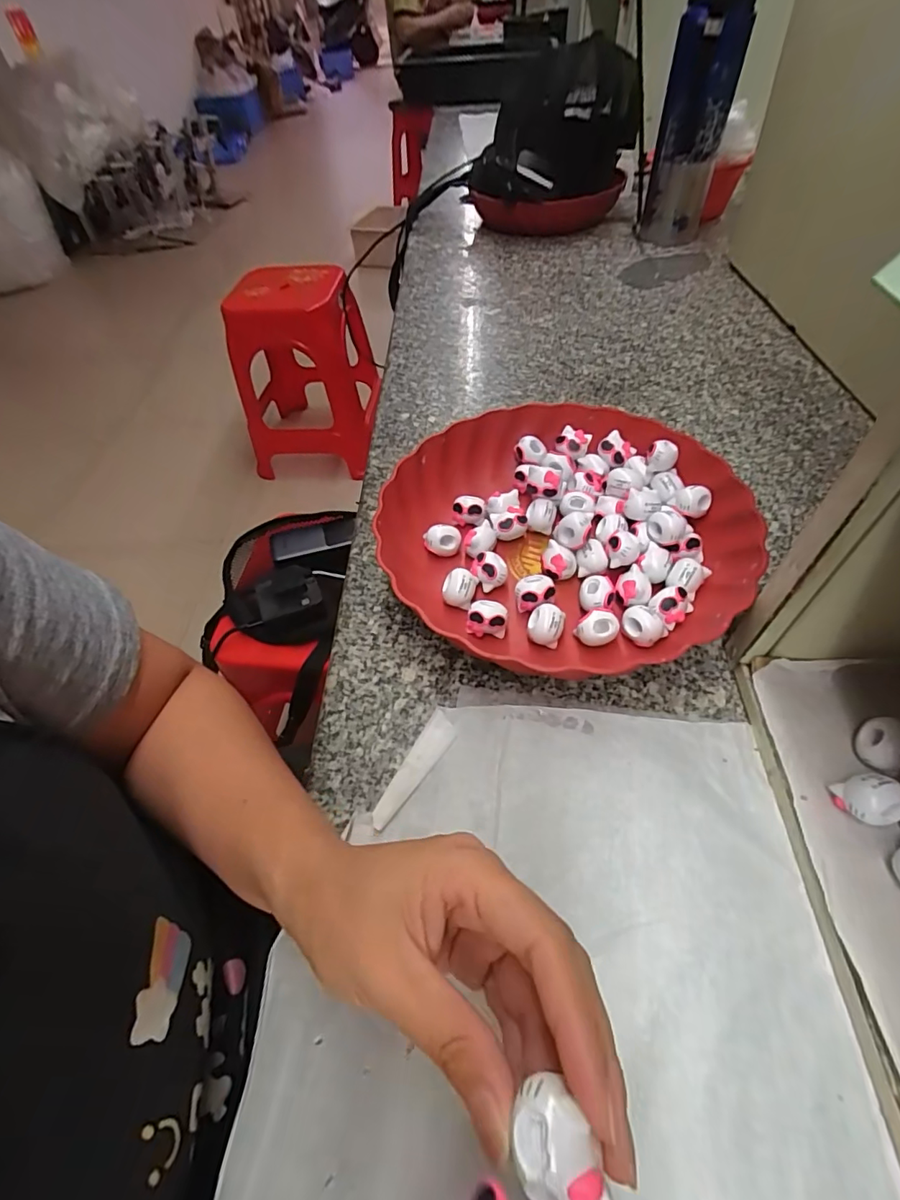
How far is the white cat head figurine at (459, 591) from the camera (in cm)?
34.3
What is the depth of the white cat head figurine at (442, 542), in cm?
37.3
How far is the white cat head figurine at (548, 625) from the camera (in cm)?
32.0
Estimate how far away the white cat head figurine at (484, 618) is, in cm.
32.6
